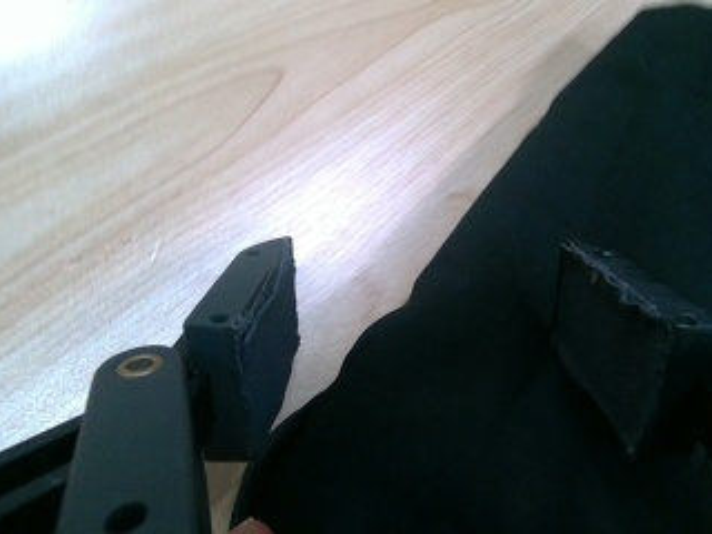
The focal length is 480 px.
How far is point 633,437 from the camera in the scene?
7.3 cm

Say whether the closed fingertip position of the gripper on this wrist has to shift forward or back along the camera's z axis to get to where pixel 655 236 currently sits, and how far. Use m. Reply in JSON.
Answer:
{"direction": "forward", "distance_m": 0.028}

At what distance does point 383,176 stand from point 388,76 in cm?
3.7

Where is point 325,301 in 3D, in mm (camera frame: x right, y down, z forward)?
(-7, 8, 120)

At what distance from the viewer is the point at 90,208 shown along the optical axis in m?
0.114

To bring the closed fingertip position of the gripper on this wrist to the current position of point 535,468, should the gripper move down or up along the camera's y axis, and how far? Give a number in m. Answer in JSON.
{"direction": "down", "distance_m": 0.035}

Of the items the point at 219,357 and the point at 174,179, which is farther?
the point at 174,179

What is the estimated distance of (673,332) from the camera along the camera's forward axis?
0.206 feet

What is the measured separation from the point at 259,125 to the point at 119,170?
0.037 m

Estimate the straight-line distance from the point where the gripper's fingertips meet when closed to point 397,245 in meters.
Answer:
0.021

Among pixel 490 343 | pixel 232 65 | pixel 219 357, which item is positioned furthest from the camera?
pixel 232 65

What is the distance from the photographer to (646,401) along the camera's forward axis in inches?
2.73

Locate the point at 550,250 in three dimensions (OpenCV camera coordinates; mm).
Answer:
(50, -4, 120)

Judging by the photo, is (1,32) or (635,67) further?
(635,67)

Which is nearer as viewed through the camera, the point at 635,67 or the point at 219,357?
the point at 219,357

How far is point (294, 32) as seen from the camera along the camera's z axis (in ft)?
0.485

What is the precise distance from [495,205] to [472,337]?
4.5 cm

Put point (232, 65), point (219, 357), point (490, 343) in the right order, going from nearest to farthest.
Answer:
point (219, 357) < point (490, 343) < point (232, 65)

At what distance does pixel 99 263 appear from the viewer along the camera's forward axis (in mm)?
110

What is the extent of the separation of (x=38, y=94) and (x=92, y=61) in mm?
16

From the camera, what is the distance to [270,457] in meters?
0.084

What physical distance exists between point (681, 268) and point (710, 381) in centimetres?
8.4

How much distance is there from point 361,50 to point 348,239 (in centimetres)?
6.6

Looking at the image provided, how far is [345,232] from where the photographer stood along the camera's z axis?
0.128m

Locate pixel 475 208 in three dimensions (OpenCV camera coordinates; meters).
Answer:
(0.032, -0.016, 0.129)

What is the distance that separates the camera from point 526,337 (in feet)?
0.328

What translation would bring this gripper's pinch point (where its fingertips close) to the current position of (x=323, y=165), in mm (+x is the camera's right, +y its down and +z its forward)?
(-24, -30, 22)
